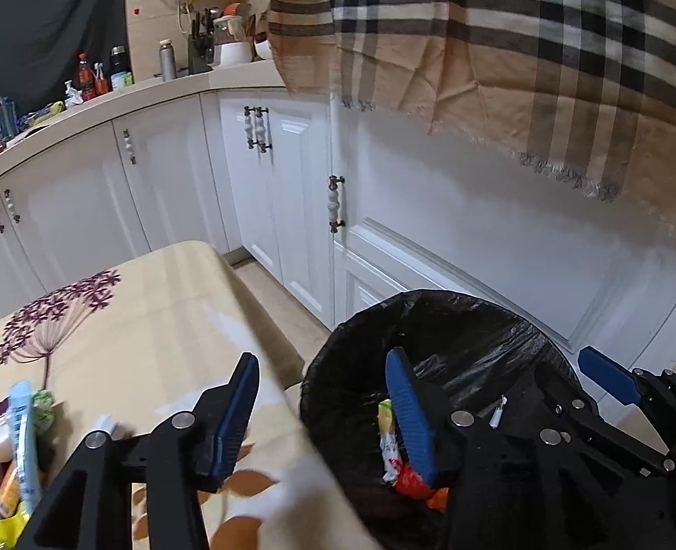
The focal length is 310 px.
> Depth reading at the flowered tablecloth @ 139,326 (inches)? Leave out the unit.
8
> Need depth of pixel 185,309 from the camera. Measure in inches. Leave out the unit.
8
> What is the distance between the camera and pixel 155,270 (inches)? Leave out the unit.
10
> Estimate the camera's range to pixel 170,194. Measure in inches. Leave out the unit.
36
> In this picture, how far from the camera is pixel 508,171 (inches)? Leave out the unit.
12
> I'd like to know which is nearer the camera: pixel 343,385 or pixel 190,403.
pixel 190,403
